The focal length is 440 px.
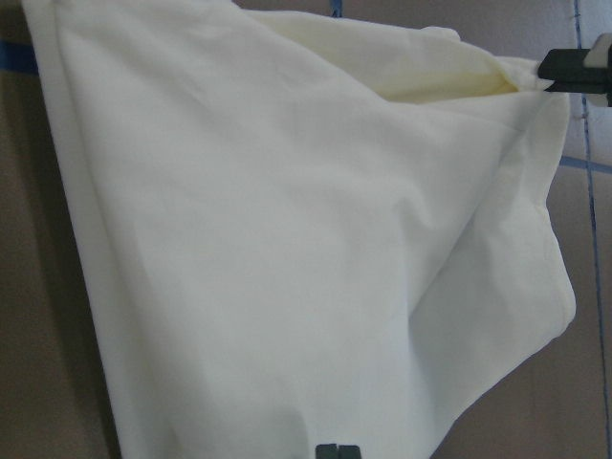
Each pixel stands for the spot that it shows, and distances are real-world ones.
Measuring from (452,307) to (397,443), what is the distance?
99 millimetres

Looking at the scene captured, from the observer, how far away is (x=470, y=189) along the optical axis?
0.273 metres

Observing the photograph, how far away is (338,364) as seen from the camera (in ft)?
0.673

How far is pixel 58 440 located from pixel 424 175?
0.207 metres

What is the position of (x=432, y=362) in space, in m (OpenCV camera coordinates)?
(0.080, 0.083, 0.281)

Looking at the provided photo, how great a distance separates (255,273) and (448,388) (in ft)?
0.556

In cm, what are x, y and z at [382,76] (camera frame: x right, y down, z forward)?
(4.1, -8.5, 24.3)

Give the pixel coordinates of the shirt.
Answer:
(288, 239)

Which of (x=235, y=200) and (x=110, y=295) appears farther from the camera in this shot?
(x=235, y=200)

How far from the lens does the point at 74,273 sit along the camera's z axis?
6.27 inches

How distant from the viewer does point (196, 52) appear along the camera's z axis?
0.585ft

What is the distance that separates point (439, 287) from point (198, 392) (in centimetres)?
18.2

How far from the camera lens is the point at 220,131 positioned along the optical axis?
185 mm

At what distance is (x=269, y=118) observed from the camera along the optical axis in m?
0.200

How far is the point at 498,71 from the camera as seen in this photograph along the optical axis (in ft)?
0.906

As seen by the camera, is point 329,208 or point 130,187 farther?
point 329,208

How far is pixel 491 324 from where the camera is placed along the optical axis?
30.7 centimetres

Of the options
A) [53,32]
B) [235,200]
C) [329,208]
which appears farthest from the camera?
[329,208]
